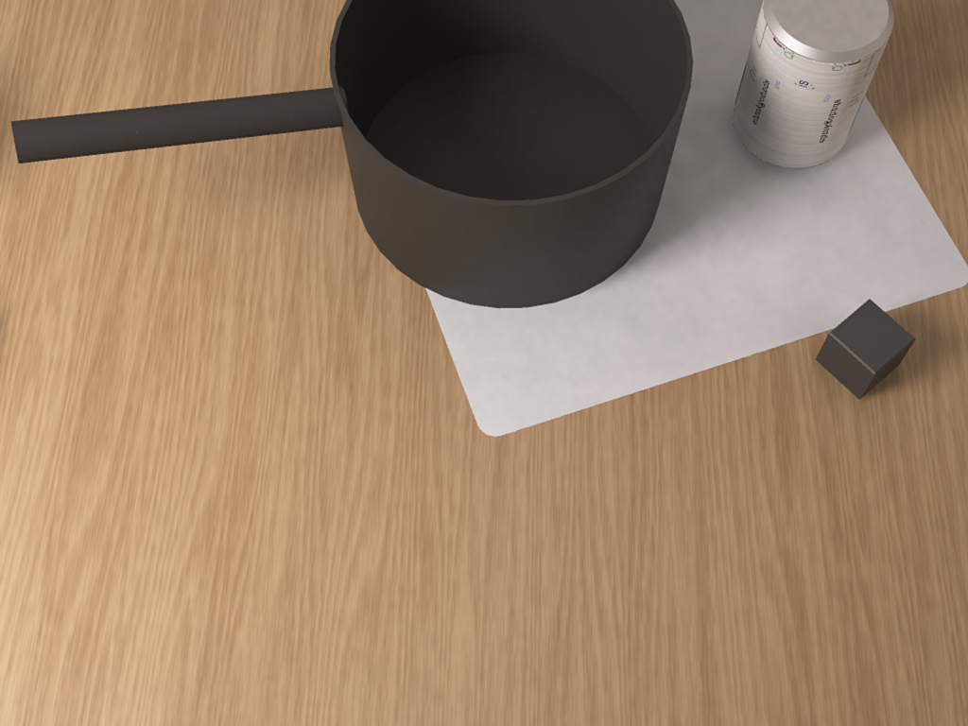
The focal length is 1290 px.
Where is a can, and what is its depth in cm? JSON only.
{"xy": [808, 77], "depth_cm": 73.1}
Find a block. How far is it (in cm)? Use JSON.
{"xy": [864, 349], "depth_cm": 71.7}
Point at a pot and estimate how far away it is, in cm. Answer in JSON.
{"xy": [467, 134], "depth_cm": 81.9}
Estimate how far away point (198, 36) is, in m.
0.86
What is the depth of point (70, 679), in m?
0.67
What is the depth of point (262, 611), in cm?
68.6
